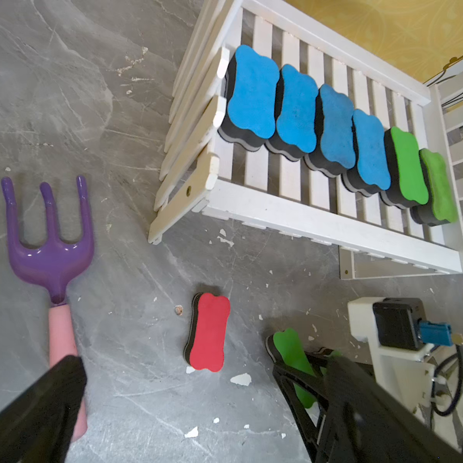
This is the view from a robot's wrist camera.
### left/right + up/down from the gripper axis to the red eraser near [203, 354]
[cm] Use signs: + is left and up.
-0.3, -14.0

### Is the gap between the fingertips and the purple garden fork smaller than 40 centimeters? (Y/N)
Y

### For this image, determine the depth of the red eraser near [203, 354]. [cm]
26.2

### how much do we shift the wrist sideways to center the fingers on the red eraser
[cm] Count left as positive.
-0.3

